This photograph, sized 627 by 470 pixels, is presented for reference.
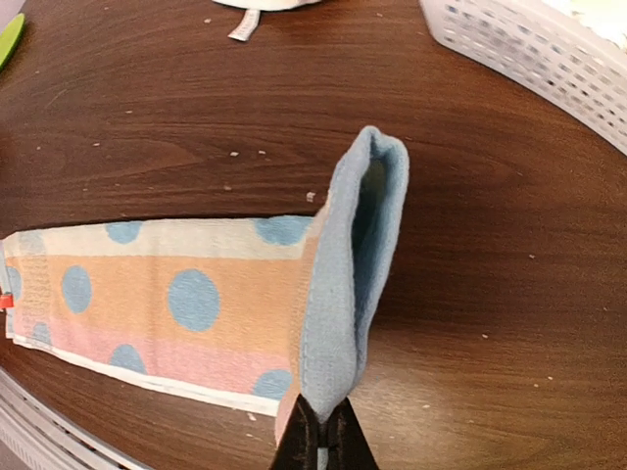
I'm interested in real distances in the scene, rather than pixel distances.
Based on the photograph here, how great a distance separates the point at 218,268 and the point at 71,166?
21.4cm

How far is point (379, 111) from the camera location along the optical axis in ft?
0.710

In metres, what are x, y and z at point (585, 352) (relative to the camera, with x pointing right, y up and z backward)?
(0.185, -0.083, -0.168)

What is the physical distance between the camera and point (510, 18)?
12.9 cm

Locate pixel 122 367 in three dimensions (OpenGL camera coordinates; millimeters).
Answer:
(-159, -110, -224)

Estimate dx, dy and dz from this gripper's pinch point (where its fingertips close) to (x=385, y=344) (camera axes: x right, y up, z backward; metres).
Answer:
(0.040, -0.015, -0.106)

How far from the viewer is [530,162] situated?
192mm

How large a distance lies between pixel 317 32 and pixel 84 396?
389 mm

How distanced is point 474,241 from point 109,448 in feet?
1.189

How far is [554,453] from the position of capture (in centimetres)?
16.2

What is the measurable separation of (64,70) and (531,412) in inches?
23.18

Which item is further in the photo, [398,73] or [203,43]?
[203,43]

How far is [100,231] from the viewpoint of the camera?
0.245 m

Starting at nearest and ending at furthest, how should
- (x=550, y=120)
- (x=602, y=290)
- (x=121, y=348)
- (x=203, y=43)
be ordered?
(x=602, y=290) < (x=550, y=120) < (x=121, y=348) < (x=203, y=43)

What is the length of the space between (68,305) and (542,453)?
1.348ft

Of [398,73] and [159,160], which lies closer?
[398,73]

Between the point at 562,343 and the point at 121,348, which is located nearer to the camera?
the point at 562,343

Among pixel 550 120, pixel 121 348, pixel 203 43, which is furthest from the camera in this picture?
pixel 203 43

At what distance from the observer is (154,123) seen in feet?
0.829

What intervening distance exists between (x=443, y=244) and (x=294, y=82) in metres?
0.157

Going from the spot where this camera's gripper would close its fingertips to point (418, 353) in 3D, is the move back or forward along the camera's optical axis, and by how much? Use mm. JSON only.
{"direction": "forward", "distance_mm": 101}

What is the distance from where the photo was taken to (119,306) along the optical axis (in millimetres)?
231

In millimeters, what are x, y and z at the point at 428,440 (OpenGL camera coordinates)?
(73, -138, -184)

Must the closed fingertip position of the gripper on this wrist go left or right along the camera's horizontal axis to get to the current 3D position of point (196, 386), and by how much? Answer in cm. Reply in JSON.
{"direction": "left", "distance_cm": 9.0}

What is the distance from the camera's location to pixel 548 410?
0.169 meters

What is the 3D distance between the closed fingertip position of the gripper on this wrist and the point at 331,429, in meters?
0.017

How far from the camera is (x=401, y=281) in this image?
201 mm
